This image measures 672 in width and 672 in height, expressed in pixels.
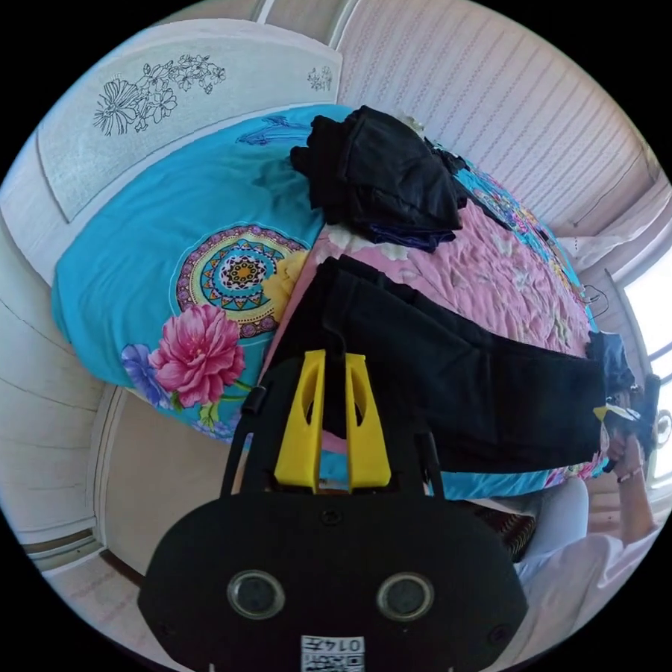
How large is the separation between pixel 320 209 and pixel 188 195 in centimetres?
35.1

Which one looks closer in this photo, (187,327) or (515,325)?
(187,327)

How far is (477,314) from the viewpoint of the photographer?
0.426 metres

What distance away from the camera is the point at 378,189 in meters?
0.350

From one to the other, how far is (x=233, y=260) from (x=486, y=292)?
1.977ft

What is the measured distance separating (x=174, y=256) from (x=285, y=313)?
0.269 metres

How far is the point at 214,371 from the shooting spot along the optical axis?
279 mm

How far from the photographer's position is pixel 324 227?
1.387 feet

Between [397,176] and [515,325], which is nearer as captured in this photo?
[397,176]

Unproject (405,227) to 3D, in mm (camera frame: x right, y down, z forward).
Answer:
(152, -241, 419)

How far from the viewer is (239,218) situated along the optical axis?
394 millimetres

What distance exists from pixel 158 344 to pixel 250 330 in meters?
0.166

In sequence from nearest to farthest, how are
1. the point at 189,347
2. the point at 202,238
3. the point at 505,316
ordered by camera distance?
the point at 189,347 < the point at 202,238 < the point at 505,316

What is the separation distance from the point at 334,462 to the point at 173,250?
496mm

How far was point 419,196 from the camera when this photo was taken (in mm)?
383

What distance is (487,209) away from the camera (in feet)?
2.713

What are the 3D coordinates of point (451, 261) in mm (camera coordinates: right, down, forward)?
(308, -204, 497)

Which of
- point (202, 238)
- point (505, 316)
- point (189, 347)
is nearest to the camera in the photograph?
point (189, 347)

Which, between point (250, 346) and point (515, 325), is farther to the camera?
point (515, 325)

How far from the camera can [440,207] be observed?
0.401m

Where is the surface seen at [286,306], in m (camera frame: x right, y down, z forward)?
(-0.077, -0.047, 0.325)

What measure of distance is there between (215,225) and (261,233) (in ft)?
0.358

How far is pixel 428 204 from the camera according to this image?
0.393m
